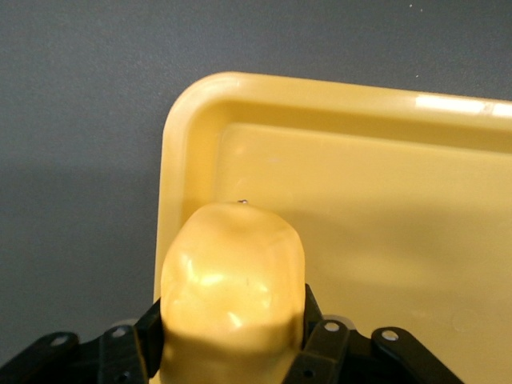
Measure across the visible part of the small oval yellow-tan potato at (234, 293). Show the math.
True size ~ 5.8 cm
Edges: (161, 292), (304, 294)
Apparent size = sqrt((304 - 161)**2 + (294 - 292)**2) = 143 px
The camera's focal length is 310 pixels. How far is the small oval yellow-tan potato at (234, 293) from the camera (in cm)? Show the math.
Distance = focal length * true size / apparent size = 310 * 5.8 / 143 = 12.6 cm
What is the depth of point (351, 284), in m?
0.20
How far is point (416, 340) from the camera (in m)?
0.10
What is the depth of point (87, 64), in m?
0.19
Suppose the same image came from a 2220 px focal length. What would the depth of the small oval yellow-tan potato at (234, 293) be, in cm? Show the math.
Distance = focal length * true size / apparent size = 2220 * 5.8 / 143 = 90.0 cm
